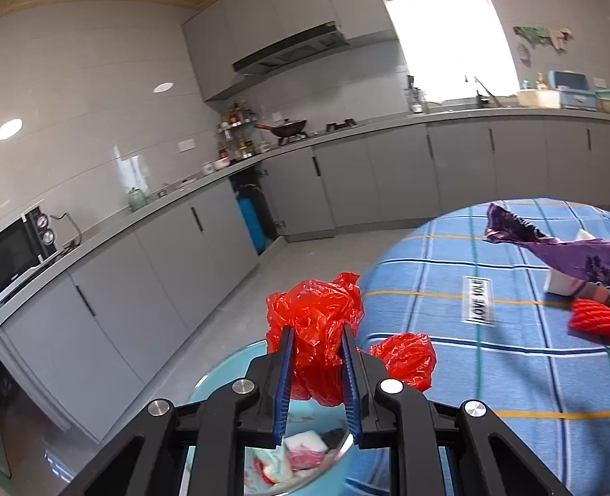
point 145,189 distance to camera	1.79 m
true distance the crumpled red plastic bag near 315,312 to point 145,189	2.10 m
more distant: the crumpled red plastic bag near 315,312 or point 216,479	The crumpled red plastic bag near 315,312
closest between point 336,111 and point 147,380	Point 147,380
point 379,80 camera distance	2.03 m
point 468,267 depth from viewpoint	0.35 m
